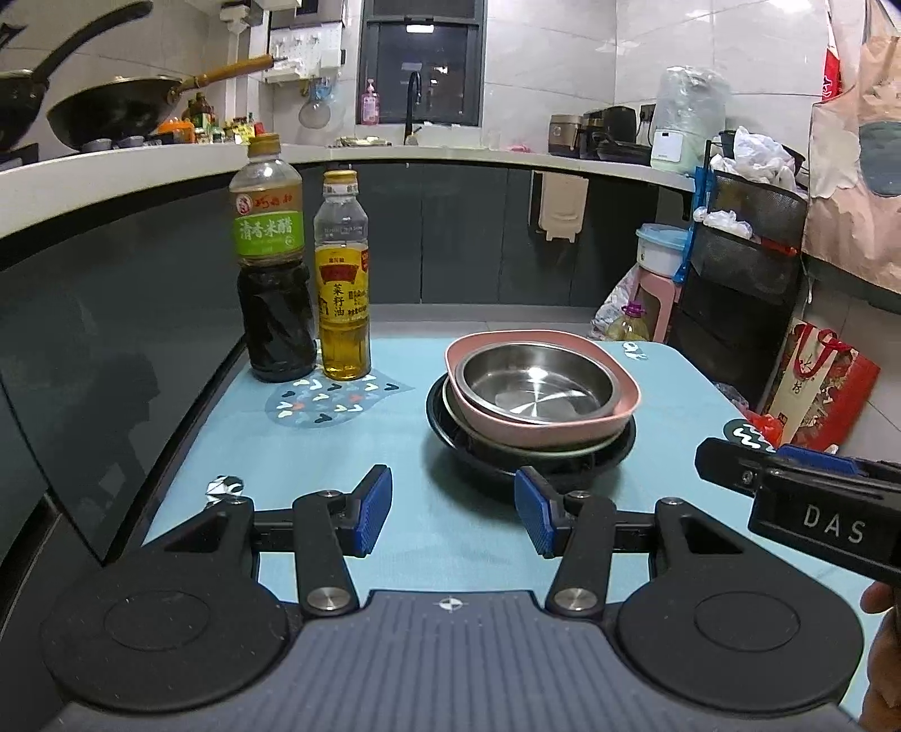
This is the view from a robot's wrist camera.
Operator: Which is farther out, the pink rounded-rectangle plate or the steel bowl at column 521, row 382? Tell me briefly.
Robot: Looks like the steel bowl.
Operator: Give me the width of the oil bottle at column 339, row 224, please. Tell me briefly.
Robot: I'd estimate 2 inches.
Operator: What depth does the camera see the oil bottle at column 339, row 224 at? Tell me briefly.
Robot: The camera is 14 inches from the oil bottle at column 339, row 224.
